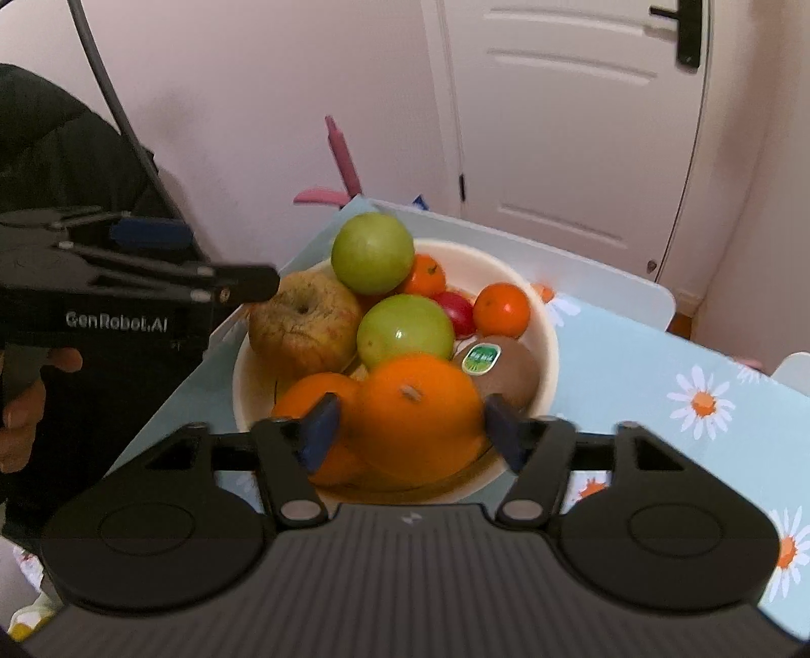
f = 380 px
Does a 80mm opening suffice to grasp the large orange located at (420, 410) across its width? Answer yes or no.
yes
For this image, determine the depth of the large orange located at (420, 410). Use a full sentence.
By my estimate, the large orange located at (420, 410) is 120mm from the camera.
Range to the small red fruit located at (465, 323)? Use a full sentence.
Measured from the camera, the small red fruit located at (465, 323) is 237mm away.
